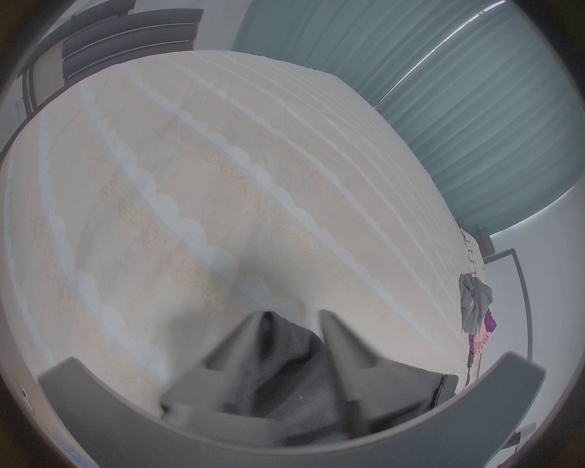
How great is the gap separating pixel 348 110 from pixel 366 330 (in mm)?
567

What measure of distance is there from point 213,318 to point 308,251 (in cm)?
9.0

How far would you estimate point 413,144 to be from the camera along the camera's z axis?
0.984 metres

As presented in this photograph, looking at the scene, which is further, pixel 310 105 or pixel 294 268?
pixel 310 105

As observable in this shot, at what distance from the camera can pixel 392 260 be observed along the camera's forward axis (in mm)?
197

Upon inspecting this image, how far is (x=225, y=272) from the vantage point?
100 mm

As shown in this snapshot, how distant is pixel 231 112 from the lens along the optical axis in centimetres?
15.7

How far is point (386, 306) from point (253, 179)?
0.202 m

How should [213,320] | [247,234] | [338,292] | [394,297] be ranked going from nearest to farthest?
[213,320], [247,234], [338,292], [394,297]

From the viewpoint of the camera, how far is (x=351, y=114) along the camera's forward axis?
0.393 meters

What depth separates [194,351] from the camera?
7.2 centimetres

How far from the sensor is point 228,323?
0.089 meters

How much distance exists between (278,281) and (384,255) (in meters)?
0.153

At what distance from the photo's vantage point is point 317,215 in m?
0.158

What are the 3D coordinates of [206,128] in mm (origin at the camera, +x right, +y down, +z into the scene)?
(-88, -108, 132)

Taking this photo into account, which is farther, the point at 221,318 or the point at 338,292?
the point at 338,292

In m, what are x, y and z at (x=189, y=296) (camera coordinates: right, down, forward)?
(-0.063, 0.039, 0.084)

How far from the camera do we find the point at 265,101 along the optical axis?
20.1cm

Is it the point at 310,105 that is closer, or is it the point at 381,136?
the point at 310,105

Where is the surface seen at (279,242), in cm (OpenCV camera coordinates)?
(-1.0, 0.7, 12.7)

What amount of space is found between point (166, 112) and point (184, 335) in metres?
0.208

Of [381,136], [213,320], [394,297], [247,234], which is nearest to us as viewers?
[213,320]

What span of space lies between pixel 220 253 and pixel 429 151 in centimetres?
160.0
